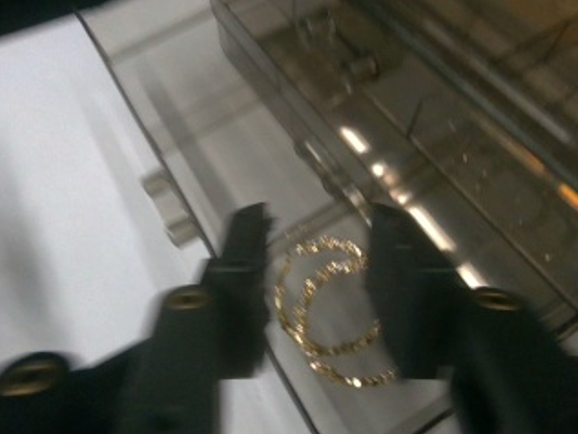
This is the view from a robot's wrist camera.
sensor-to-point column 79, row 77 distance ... 0.246 m
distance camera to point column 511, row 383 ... 0.053 m
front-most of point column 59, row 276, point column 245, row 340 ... point column 245, row 340
